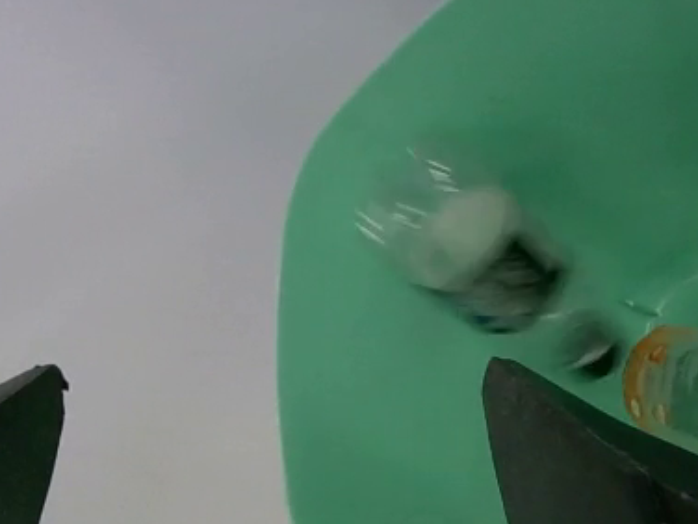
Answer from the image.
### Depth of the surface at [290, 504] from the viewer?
26.5 cm

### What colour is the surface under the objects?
The surface under the objects is green.

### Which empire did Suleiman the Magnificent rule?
Suleiman the Magnificent ruled the Ottoman Empire.

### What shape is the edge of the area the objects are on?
Its edge is smoothly curved.

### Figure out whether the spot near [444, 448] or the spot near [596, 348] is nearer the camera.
the spot near [444, 448]

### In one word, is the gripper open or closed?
Open

